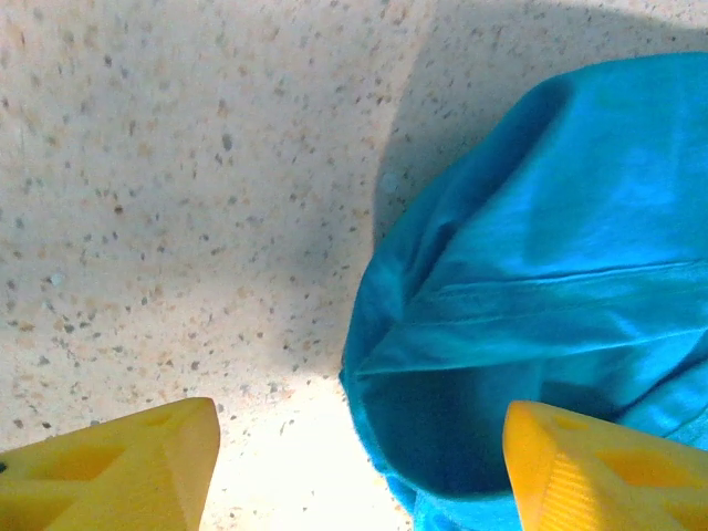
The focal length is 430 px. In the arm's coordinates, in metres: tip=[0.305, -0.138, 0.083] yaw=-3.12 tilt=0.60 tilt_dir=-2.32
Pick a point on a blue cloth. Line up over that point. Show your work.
Blue cloth: pixel (542, 276)
Where the gripper would land: (277, 348)
Offset right in the picture: about 0.049 m
Offset up in the picture: about 0.030 m
Picture right, in the arm's axes = (cos(yaw), sin(yaw)) = (cos(-3.12), sin(-3.12)) = (-1.000, -0.022)
Picture up, in the arm's axes = (-sin(yaw), cos(yaw)) = (0.022, -1.000)
Move = offset right * picture right + offset up * picture up = 0.049 * (-1.000, -0.022) + 0.030 * (0.022, -1.000) = (-0.048, -0.031) m
New position = tip + move = (0.305, -0.138) + (-0.048, -0.031) = (0.257, -0.169) m
Distance to move = sqrt((-0.048)^2 + (-0.031)^2) = 0.057 m
Already lined up (within 0.02 m)? 0.057 >= 0.02, so no
